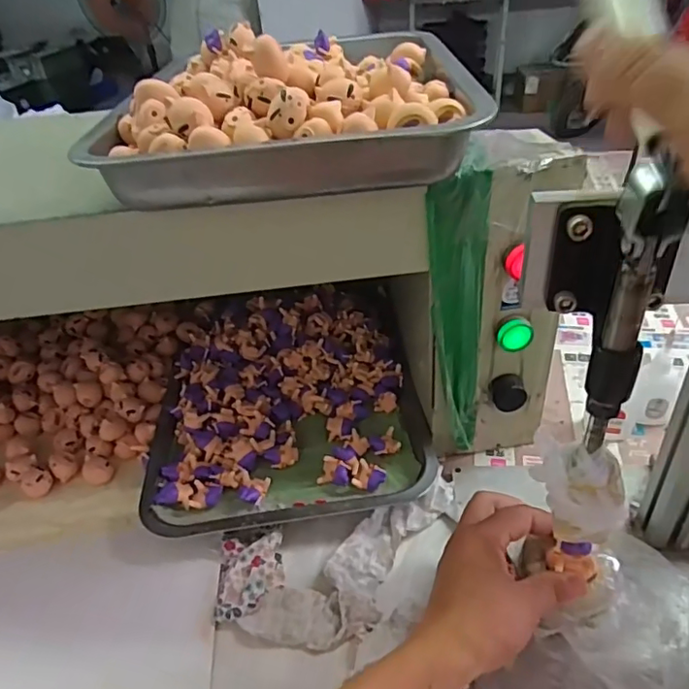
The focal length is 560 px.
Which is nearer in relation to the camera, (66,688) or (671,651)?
(671,651)

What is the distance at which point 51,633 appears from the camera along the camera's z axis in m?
0.444

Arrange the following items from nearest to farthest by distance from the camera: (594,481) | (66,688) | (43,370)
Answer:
(594,481) < (66,688) < (43,370)

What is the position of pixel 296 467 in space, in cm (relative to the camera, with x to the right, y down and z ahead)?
(-4.5, 11.6, 52.8)

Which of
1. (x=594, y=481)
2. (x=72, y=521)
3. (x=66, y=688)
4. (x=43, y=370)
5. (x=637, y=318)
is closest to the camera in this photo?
(x=637, y=318)

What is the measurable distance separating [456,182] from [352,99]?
0.087 m

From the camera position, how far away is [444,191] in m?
0.377

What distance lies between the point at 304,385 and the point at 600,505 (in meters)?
0.333

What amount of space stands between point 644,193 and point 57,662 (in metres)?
0.504

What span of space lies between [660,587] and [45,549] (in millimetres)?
495

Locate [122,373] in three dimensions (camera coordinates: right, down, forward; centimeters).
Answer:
(-23.3, 3.0, 58.8)

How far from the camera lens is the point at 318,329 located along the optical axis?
62.2 centimetres

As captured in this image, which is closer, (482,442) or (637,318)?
(637,318)

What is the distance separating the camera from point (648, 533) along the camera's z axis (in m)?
0.440

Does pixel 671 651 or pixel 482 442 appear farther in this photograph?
pixel 482 442

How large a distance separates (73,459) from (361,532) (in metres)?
0.289

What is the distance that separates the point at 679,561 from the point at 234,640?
0.344 metres

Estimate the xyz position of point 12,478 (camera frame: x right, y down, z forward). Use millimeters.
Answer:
(-317, 128, 533)

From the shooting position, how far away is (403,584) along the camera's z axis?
1.467ft

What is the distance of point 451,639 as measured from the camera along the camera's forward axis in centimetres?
31.6

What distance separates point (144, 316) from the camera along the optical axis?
0.673 metres

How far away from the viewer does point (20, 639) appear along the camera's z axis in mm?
442

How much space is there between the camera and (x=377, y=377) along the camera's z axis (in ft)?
1.928
